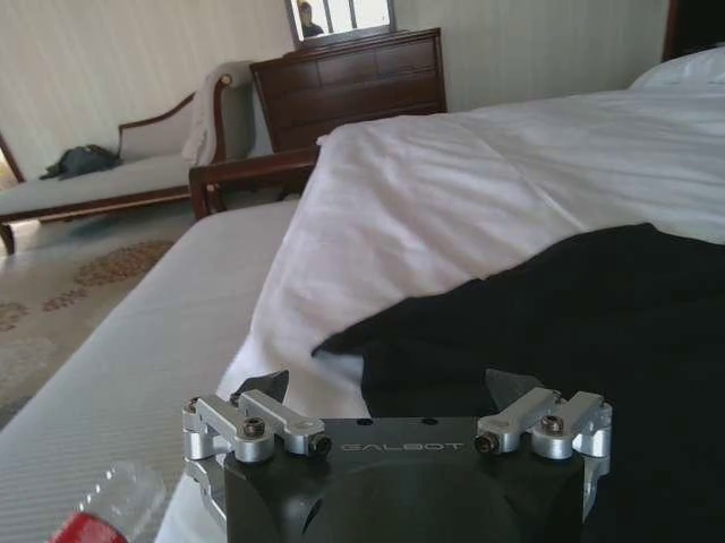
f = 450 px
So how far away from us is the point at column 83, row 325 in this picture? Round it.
193cm.
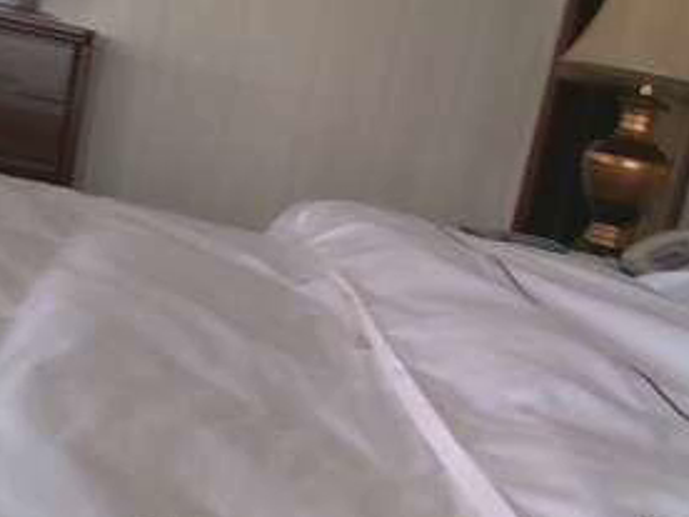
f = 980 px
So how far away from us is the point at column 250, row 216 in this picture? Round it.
358cm.
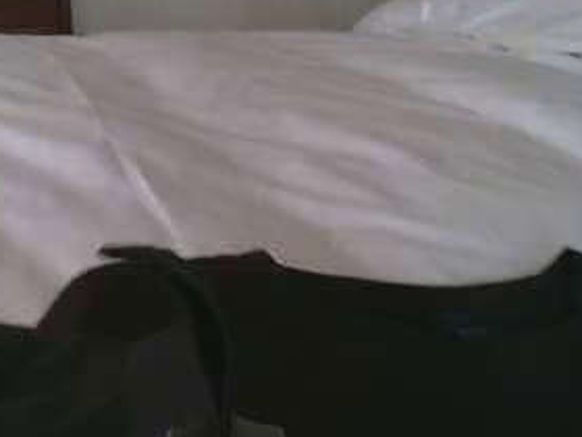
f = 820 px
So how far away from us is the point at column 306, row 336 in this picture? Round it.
38cm.
